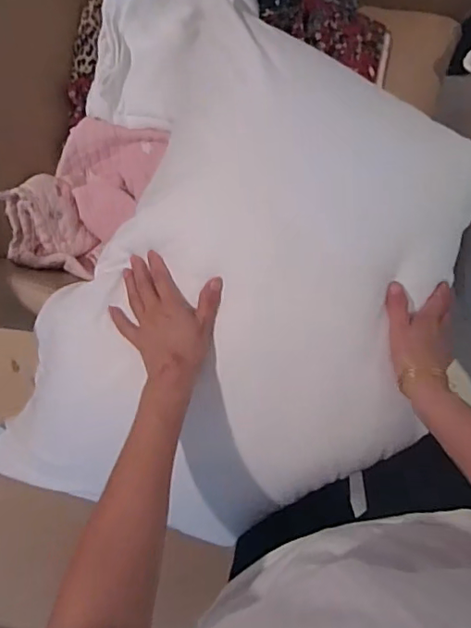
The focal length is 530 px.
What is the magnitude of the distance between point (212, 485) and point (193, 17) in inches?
23.71

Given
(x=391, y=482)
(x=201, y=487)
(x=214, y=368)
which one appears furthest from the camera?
(x=391, y=482)

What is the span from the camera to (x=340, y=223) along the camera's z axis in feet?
1.787

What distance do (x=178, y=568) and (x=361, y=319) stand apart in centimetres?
39.5

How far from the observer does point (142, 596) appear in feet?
1.284

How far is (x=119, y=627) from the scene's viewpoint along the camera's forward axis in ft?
1.216

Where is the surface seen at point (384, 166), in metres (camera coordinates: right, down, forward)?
(0.157, -0.158, 0.554)

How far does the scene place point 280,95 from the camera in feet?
1.846

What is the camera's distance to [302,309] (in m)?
0.542

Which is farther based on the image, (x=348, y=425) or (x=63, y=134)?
(x=63, y=134)

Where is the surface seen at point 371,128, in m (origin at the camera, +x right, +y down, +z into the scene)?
(0.148, -0.205, 0.570)

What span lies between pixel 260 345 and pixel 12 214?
1.311ft

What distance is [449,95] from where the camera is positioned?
1132 millimetres

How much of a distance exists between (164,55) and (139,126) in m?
0.103

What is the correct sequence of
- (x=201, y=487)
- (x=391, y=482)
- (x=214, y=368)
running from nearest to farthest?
(x=214, y=368)
(x=201, y=487)
(x=391, y=482)

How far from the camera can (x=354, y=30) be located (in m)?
0.704

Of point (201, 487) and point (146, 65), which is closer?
point (201, 487)

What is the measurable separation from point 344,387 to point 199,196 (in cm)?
24.9

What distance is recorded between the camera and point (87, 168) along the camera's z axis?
75.4cm

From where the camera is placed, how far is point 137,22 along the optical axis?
2.226ft

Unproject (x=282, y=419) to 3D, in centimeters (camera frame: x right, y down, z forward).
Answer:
(4.8, 10.6, 55.2)

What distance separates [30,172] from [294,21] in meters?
0.423

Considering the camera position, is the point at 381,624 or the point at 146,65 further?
the point at 146,65
